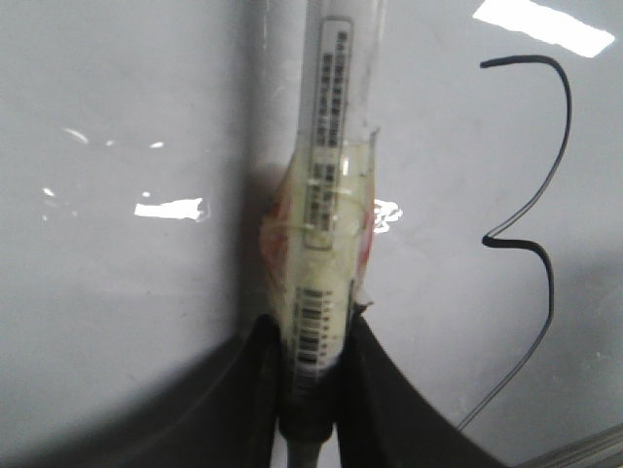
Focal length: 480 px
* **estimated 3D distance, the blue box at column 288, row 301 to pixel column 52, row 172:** can't see any blue box
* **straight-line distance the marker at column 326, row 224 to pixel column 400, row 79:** 5.9 centimetres
